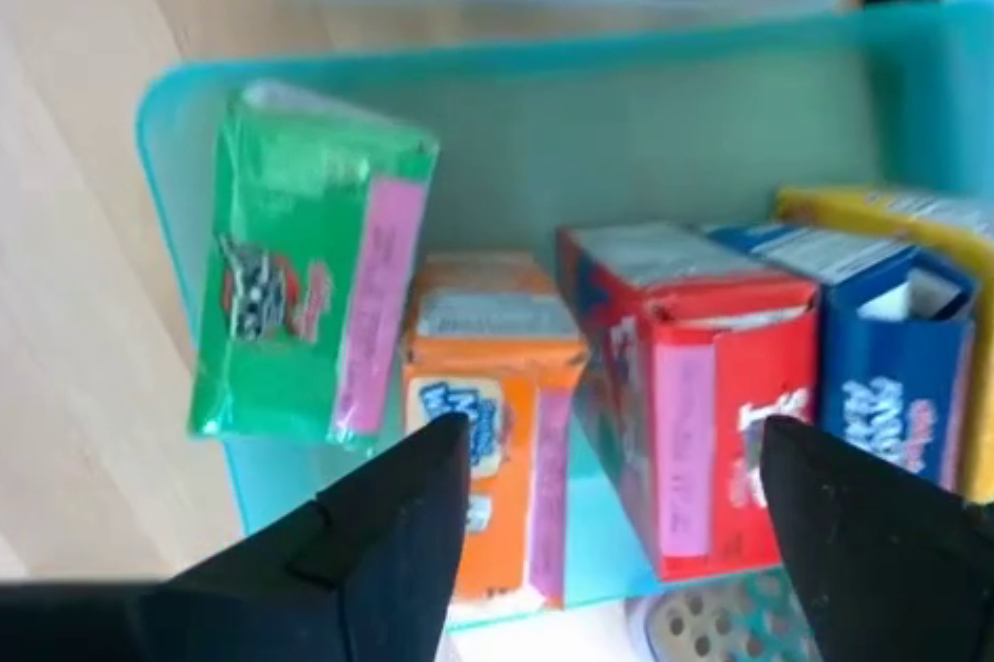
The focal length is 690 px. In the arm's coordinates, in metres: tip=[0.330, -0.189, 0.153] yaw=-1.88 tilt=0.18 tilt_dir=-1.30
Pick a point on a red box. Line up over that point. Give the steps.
Red box: pixel (695, 315)
Spot straight below the gripper: (576, 363)
Gap right in the image ≈ 0.028 m
Gap up in the image ≈ 0.009 m
Image right, in the arm's axes = (cos(yaw), sin(yaw)) = (cos(-1.88), sin(-1.88)) = (-0.304, -0.953)
Image up, in the arm's axes = (-sin(yaw), cos(yaw)) = (0.953, -0.304)
Move = gap right · image right + gap up · image up = 0.028 · (-0.304, -0.953) + 0.009 · (0.953, -0.304) = (0.000, -0.029) m
New position = tip + move = (0.330, -0.189) + (0.000, -0.029) = (0.330, -0.218) m
Length of the move = √(0.000² + (-0.029)²) = 0.029 m
Already lined up (within 0.02 m)? 0.029 ≥ 0.02, so no
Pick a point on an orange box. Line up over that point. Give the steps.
Orange box: pixel (499, 355)
Spot straight below the gripper: (576, 363)
Gap right in the image ≈ -0.018 m
Gap up in the image ≈ 0.003 m
Image right, in the arm's axes = (cos(yaw), sin(yaw)) = (cos(-1.88), sin(-1.88)) = (-0.304, -0.953)
Image up, in the arm's axes = (-sin(yaw), cos(yaw)) = (0.953, -0.304)
Move = gap right · image right + gap up · image up = -0.018 · (-0.304, -0.953) + 0.003 · (0.953, -0.304) = (0.008, 0.016) m
New position = tip + move = (0.330, -0.189) + (0.008, 0.016) = (0.338, -0.173) m
Length of the move = √(0.008² + 0.016²) = 0.018 m
Already lined up (within 0.02 m)? 0.018 < 0.02, so yes
